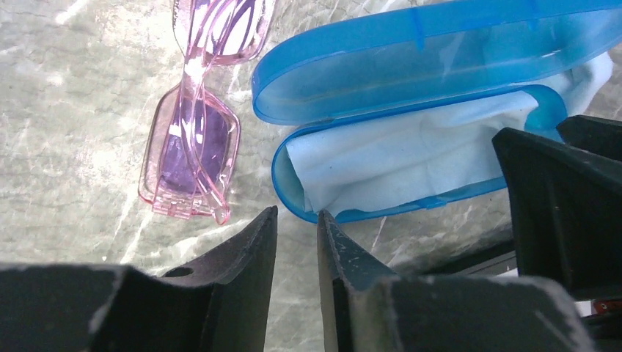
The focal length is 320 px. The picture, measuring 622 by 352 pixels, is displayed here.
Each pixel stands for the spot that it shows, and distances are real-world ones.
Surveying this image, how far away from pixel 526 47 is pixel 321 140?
11.6 centimetres

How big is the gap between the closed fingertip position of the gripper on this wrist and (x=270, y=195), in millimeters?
41

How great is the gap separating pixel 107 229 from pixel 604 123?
26.1cm

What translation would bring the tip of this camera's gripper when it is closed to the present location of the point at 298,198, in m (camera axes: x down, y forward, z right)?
(-0.006, 0.025, 0.000)

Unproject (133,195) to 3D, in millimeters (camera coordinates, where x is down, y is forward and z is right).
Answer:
(10, 176, -99)

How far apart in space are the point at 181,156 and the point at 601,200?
18.4 cm

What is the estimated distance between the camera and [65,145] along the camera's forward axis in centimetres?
16.4

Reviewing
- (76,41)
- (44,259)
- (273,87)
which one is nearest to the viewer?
(273,87)

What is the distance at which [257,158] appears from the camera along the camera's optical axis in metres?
0.18

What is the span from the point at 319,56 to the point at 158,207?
130 mm

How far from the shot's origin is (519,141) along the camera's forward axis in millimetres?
142

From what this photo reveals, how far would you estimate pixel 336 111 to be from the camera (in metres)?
0.17

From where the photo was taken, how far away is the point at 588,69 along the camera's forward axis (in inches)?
6.28

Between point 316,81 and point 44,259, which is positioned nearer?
point 316,81

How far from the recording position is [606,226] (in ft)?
0.36

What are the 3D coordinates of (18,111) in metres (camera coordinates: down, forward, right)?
(-0.033, 0.156, -0.146)

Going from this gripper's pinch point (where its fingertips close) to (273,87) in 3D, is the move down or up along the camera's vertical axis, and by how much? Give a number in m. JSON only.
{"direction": "up", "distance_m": 0.054}

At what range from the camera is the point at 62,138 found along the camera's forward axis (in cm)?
16.3

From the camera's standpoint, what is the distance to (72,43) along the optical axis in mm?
151

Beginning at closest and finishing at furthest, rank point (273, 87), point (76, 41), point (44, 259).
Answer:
1. point (273, 87)
2. point (76, 41)
3. point (44, 259)

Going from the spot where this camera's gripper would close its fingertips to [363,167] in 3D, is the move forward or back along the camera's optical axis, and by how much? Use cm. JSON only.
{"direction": "forward", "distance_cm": 1.9}

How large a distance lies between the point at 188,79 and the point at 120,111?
0.04 m

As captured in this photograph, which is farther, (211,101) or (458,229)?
(458,229)

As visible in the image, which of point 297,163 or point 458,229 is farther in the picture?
point 458,229

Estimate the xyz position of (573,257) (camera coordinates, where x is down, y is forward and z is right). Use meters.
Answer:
(0.030, 0.119, 0.100)

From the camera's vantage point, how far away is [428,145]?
0.17 m

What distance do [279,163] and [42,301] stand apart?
0.14 m
